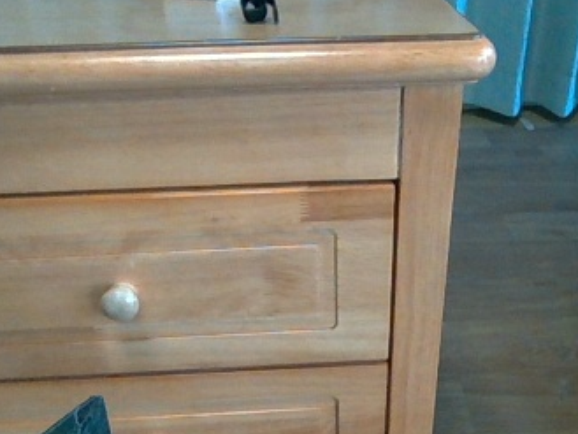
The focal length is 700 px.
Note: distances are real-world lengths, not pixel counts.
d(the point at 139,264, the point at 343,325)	14.9cm
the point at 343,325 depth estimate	50.1cm
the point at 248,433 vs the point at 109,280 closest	the point at 109,280
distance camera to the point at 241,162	44.1cm
